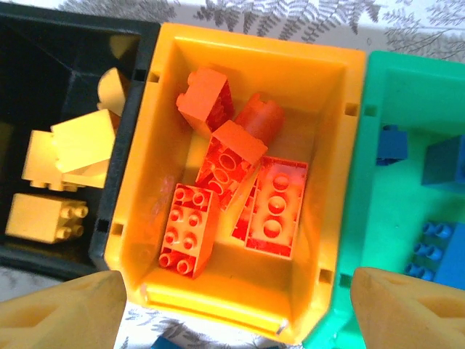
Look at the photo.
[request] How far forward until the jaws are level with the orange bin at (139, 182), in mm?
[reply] Roughly 72 millimetres
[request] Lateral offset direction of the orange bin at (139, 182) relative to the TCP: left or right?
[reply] Left
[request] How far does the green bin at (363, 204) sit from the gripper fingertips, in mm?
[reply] Roughly 85 millimetres
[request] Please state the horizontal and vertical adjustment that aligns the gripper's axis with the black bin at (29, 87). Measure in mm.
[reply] Left: 156 millimetres; up: 41 millimetres
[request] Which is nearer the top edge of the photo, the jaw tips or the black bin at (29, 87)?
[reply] The black bin at (29, 87)
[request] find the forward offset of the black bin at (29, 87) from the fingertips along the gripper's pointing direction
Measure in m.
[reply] Roughly 0.153 metres
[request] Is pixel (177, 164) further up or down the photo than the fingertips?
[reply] Up
